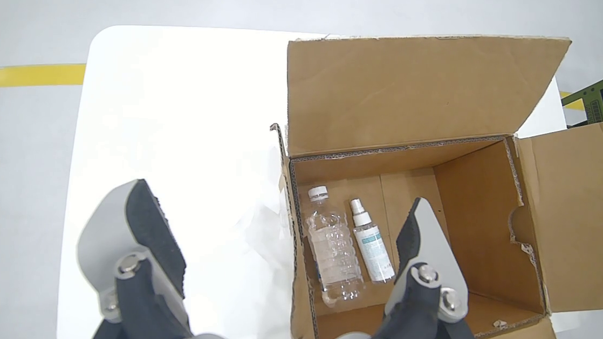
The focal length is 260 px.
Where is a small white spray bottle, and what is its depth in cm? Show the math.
Pixel: (371, 239)
Endpoints: (355, 199), (385, 283)
Apparent size = sqrt((385 - 355)^2 + (283 - 199)^2) = 89 px
Real size ≈ 14.0 cm
Depth = focal length * real size / apparent size = 260 * 14.0 / 89 = 40.9 cm
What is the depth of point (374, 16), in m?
1.271
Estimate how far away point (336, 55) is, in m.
0.215
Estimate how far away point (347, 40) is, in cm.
20.6
